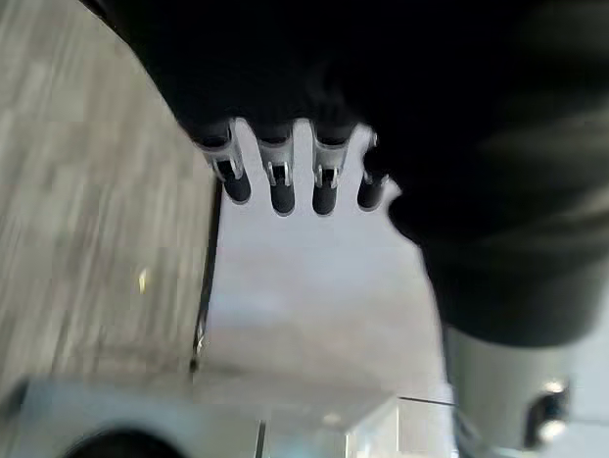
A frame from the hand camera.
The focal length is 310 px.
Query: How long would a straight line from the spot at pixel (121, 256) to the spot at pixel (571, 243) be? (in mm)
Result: 1036 millimeters
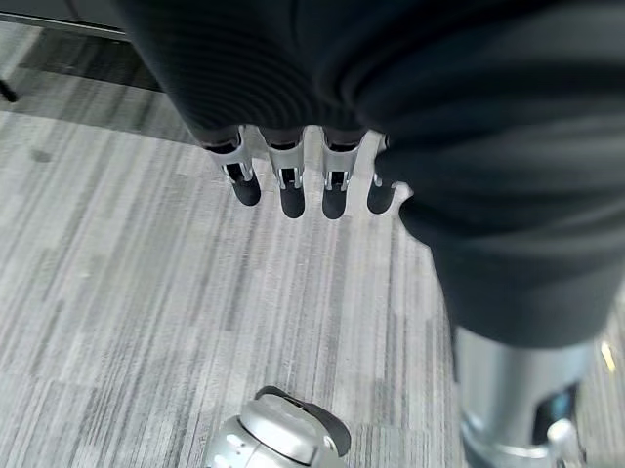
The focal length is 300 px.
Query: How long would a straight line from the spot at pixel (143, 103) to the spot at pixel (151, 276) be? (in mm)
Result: 412 millimeters
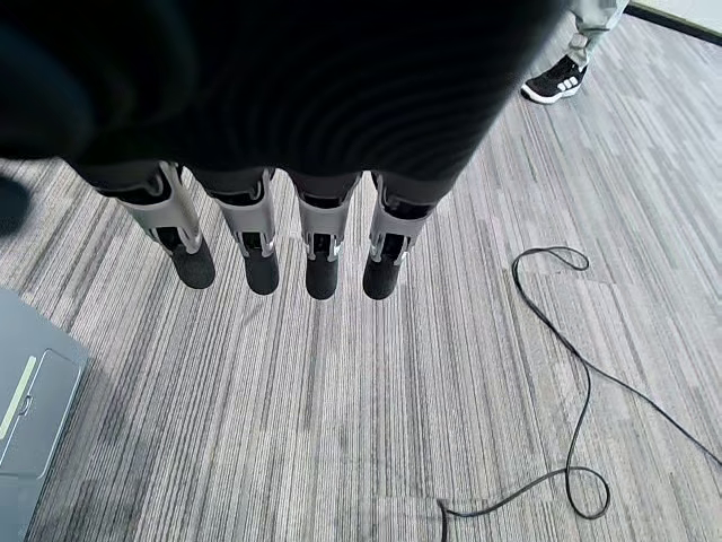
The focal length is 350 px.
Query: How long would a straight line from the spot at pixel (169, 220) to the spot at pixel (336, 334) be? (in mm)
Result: 547 millimeters
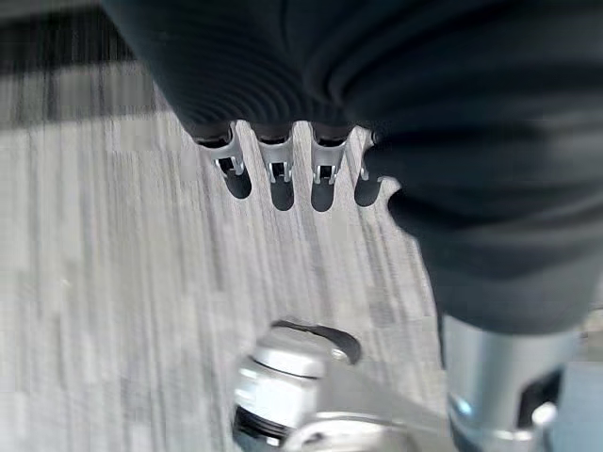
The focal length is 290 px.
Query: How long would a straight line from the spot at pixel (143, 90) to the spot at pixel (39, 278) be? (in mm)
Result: 416 millimeters
